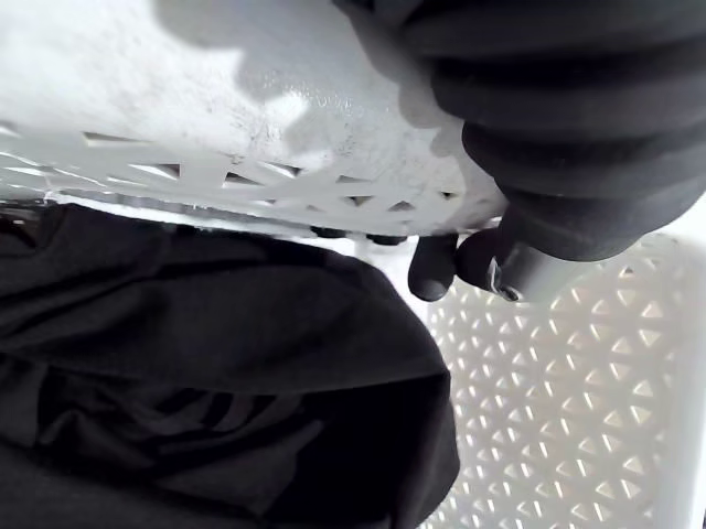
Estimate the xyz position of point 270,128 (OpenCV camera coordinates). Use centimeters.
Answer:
(-1.7, -2.8, 6.4)

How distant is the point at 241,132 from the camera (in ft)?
0.213

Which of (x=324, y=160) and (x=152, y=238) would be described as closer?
(x=324, y=160)

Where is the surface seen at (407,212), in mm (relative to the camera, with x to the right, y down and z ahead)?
(14, -19, 99)

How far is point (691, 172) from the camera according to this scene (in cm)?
4.8

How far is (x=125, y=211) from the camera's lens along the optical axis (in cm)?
11.9

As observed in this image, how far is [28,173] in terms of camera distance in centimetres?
8.7

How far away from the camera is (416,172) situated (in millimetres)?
76

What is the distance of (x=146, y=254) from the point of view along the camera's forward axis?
0.127 meters

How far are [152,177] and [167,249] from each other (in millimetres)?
56

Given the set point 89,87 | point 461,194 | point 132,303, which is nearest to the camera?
point 89,87

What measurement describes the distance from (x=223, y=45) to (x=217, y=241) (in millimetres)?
103

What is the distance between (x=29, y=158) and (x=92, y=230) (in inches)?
1.77

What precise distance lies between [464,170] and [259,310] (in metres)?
0.095

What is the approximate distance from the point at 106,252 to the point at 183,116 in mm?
86

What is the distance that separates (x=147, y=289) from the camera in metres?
0.123

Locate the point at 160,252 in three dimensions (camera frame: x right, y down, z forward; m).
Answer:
(-0.077, -0.008, 0.129)

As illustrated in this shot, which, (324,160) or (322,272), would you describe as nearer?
(324,160)

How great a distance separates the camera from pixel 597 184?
50 millimetres

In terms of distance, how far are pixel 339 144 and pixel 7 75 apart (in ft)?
0.176

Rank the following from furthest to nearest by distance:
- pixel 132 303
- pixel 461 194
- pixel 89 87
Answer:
pixel 132 303 → pixel 461 194 → pixel 89 87

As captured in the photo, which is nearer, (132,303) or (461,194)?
(461,194)

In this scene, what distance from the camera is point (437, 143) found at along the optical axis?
0.068 metres
